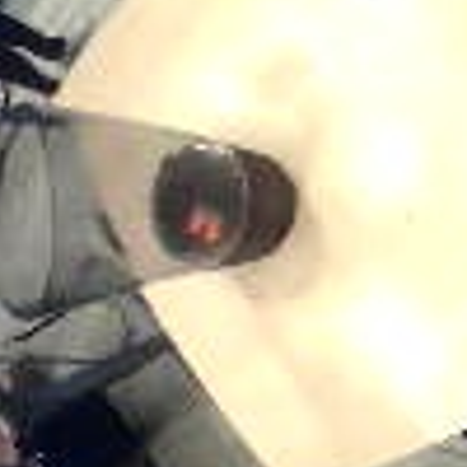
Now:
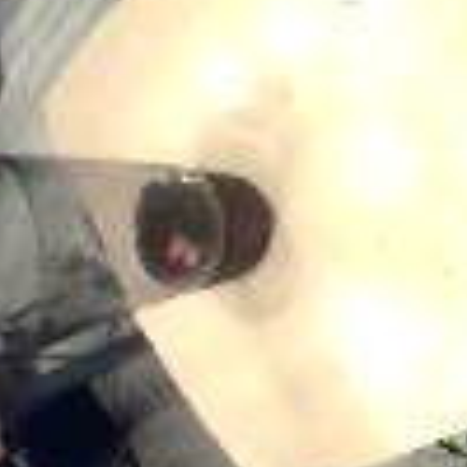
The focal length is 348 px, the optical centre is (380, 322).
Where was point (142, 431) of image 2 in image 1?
[162, 438]
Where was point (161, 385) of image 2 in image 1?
[181, 387]
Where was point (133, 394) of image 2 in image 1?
[152, 399]
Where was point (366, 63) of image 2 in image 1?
[386, 37]
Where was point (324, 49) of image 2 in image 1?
[343, 26]
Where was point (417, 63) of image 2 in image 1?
[438, 35]
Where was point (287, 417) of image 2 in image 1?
[314, 407]
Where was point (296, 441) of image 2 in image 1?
[324, 431]
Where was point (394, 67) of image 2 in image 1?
[415, 40]
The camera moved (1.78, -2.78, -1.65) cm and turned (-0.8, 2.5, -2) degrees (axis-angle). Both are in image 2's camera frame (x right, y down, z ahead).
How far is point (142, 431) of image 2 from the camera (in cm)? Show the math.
Same point in image 1: (162, 438)
Lens distortion: too large to triangulate
Depth ~ 154.2 cm
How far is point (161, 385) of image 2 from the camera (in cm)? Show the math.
Same point in image 1: (181, 387)
Lens distortion: too large to triangulate
Depth ~ 143.0 cm
